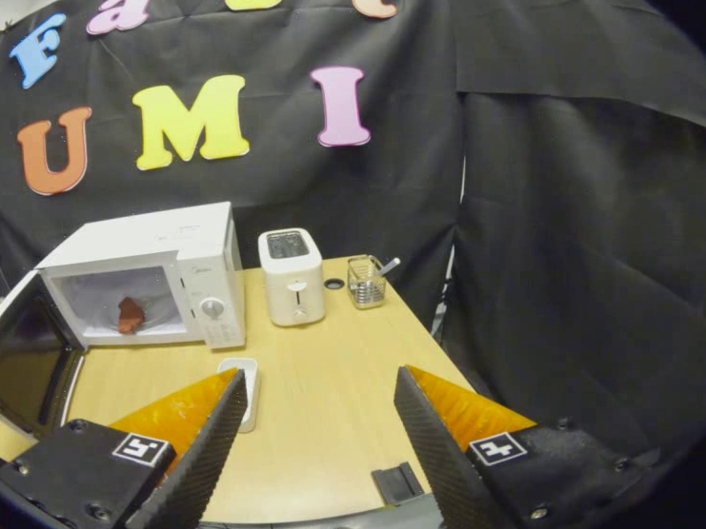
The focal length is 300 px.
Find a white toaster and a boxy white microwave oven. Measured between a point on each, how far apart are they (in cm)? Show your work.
White toaster: at (292, 264), depth ≈ 62.4 cm
Boxy white microwave oven: at (156, 259), depth ≈ 49.4 cm
Offset in the image plane ≈ 23.9 cm
Depth offset = 62.4 - 49.4 = 13.0 cm
Distance = √(offset in the image plane² + depth offset²) = √(23.9² + 13.0²) = 27.2 cm
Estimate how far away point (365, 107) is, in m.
0.860
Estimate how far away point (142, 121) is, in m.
0.759
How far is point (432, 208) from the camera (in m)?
1.039
